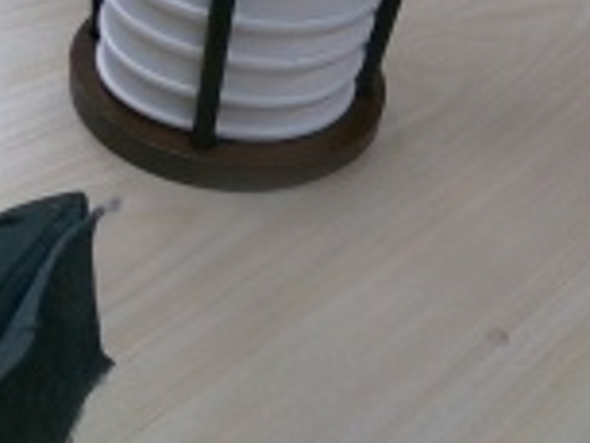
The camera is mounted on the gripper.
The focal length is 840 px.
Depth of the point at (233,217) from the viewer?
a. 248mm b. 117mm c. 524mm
a.
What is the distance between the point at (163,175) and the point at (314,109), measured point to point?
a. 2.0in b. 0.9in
a.
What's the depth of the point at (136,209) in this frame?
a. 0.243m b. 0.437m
a.
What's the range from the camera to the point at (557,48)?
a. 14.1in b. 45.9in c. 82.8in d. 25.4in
a.
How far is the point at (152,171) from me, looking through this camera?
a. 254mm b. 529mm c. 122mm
a.
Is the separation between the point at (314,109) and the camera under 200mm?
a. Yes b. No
b.
